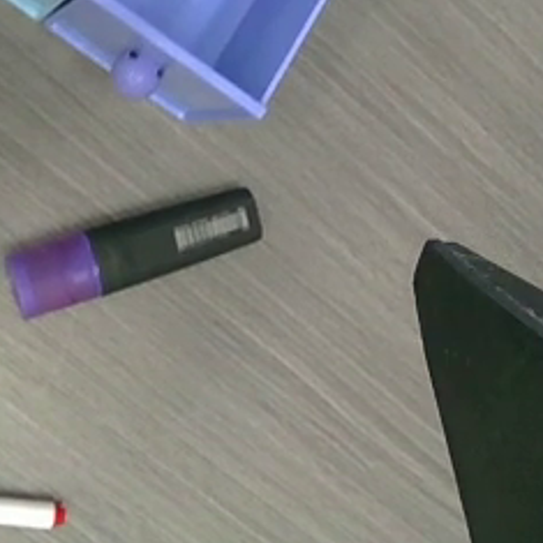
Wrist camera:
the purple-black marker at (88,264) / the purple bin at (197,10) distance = 12 cm
